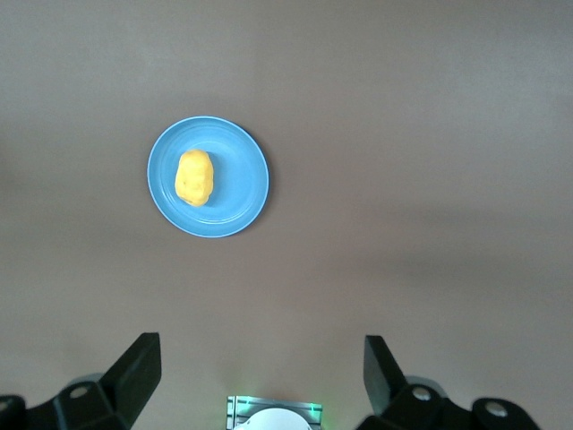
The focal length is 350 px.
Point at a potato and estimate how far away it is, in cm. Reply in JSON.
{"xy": [195, 177], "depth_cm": 53.1}
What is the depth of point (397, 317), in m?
0.638
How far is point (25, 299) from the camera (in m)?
0.664
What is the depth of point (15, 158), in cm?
58.8
